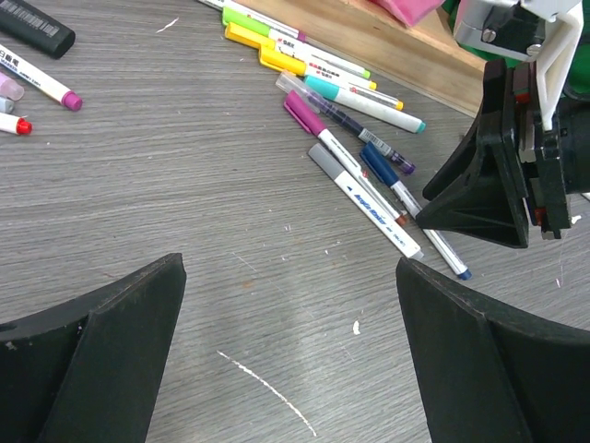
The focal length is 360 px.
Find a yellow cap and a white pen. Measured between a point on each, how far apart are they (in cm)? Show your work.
Yellow cap: at (275, 60), depth ≈ 29.8 cm
White pen: at (323, 157), depth ≈ 28.4 cm
Gap in the image plane ≈ 9.2 cm
Depth gap = 29.8 - 28.4 = 1.4 cm
Total distance = sqrt(gap in the image plane^2 + depth gap^2) = sqrt(9.2^2 + 1.4^2) = 9.3 cm
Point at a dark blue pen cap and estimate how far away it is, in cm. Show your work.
Position in the image: (371, 156)
Opposite edges: (364, 147), (393, 183)
Span in the image = sqrt((393 - 364)^2 + (183 - 147)^2) = 46 px
Real span ≈ 3.9 cm
Distance from the camera = focal length * real span / span in the image = 360 * 3.9 / 46 = 30.5 cm
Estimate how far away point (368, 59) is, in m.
0.340
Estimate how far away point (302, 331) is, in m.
0.238
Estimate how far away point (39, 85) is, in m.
0.221
